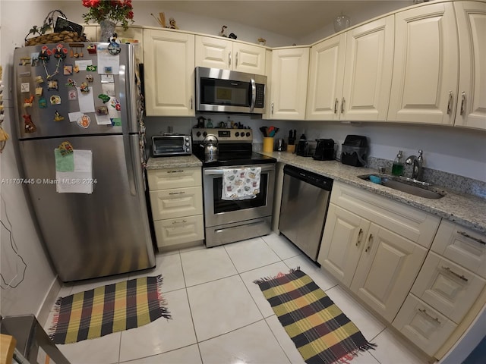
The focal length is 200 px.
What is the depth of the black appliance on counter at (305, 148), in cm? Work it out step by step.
Edges: (295, 148), (315, 148)
Real size ≈ 23.3 cm
Size in pixels = 315 - 295 = 20 px
Depth = focal length · real size / size in pixels = 200 · 23.3 / 20 = 233.0 cm
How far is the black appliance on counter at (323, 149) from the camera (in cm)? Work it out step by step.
Edges: (313, 155), (334, 155)
Real size ≈ 23.1 cm
Size in pixels = 334 - 313 = 21 px
Depth = focal length · real size / size in pixels = 200 · 23.1 / 21 = 220.0 cm
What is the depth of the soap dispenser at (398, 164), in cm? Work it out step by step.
Edges: (399, 150), (399, 176)
Real size ≈ 21.6 cm
Size in pixels = 176 - 150 = 26 px
Depth = focal length · real size / size in pixels = 200 · 21.6 / 26 = 166.2 cm
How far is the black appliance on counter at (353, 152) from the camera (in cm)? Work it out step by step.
Edges: (355, 134), (355, 166)
Real size ≈ 31.1 cm
Size in pixels = 166 - 134 = 32 px
Depth = focal length · real size / size in pixels = 200 · 31.1 / 32 = 194.4 cm
